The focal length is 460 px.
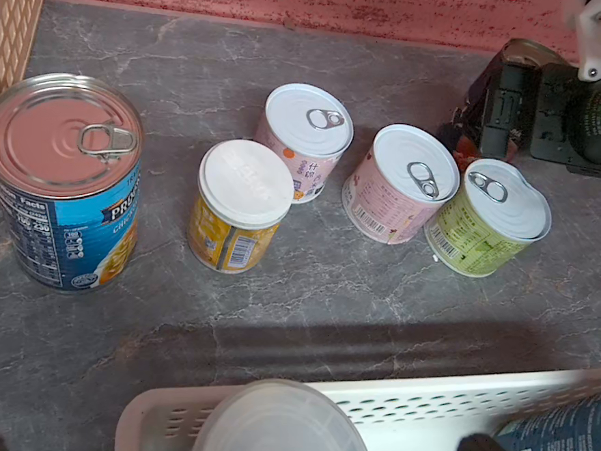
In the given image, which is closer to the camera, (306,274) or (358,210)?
(306,274)

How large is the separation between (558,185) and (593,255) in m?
0.080

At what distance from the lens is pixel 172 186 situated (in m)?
0.374

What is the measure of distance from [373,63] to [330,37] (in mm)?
59

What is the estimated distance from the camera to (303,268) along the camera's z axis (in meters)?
0.378

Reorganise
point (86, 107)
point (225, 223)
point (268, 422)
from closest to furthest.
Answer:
point (268, 422)
point (86, 107)
point (225, 223)

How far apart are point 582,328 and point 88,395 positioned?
409mm

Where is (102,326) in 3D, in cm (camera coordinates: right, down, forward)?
(-13.6, 6.4, 30.0)

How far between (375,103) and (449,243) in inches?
6.89

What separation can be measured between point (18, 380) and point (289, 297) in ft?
0.633

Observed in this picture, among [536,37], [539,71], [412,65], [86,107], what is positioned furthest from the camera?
[536,37]

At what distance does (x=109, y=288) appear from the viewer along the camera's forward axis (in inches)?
12.36

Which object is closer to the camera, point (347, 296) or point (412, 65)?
point (347, 296)

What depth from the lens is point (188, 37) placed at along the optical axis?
473 mm

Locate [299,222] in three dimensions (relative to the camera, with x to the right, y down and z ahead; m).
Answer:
(-0.004, -0.003, 0.400)

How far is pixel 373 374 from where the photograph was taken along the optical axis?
1.162 feet

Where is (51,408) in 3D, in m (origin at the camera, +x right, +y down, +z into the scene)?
(-0.152, 0.104, 0.266)

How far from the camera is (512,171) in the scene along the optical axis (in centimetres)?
42.7

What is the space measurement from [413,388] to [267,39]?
0.386 metres

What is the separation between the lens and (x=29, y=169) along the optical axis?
0.724 feet

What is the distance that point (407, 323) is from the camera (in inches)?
15.23

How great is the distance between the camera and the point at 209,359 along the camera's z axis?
1.036ft

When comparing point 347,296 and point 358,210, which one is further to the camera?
point 358,210
